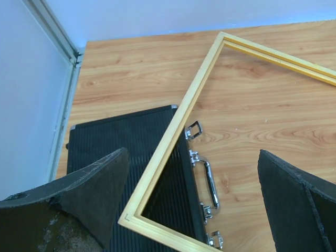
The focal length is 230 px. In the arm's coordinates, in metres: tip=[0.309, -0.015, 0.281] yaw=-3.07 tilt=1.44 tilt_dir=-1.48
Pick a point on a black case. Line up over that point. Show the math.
Black case: at (120, 141)
Where the gripper would land: (203, 216)
Error right in the image ≈ -0.140 m
Error up in the image ≈ 0.118 m
Image right, in the arm's axes = (cos(yaw), sin(yaw)) = (cos(-3.07), sin(-3.07)) = (-0.997, -0.072)
Image up, in the arm's axes = (-sin(yaw), cos(yaw)) = (0.072, -0.997)
Move = error right * image right + error up * image up = -0.140 * (-0.997, -0.072) + 0.118 * (0.072, -0.997) = (0.148, -0.108) m
New position = tip + move = (0.309, -0.015) + (0.148, -0.108) = (0.457, -0.123) m
Distance to move = sqrt(0.148^2 + (-0.108)^2) = 0.183 m
Already lined up (within 0.02 m)? 0.183 >= 0.02, so no
